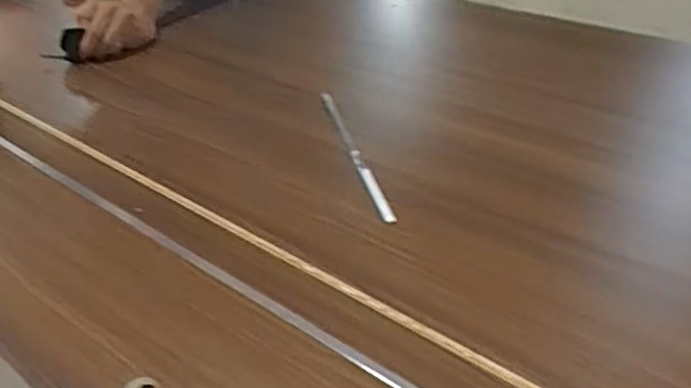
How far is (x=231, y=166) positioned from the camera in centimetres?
75.7

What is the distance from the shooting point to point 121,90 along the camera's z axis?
3.089 ft

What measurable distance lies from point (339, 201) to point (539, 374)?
263 mm

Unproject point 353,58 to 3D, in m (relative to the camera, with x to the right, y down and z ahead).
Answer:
(0.011, -0.188, 0.973)

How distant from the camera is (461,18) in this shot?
1044 millimetres

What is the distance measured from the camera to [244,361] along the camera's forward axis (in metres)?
0.514

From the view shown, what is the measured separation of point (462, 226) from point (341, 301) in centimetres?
14.1

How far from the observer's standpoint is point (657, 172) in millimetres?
679

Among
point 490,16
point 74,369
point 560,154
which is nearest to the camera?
point 74,369

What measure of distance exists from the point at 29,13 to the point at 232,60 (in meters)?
0.522

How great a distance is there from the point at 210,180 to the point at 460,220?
0.854 ft

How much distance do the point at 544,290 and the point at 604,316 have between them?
47 mm

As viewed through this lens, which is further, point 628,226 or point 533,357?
point 628,226

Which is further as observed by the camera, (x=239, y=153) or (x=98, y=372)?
(x=239, y=153)

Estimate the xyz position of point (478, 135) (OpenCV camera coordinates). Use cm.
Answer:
(14.8, -6.6, 78.1)

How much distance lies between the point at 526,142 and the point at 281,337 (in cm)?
37.2

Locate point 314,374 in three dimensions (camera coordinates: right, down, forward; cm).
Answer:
(-2.1, 12.6, 50.0)

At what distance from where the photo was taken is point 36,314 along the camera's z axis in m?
0.576

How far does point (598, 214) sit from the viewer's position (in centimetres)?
63.0

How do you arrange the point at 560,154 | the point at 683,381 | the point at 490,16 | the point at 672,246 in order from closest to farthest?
the point at 683,381 → the point at 672,246 → the point at 560,154 → the point at 490,16

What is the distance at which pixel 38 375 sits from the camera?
0.535 meters

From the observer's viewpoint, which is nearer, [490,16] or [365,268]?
[365,268]

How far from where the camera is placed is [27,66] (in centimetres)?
102.8
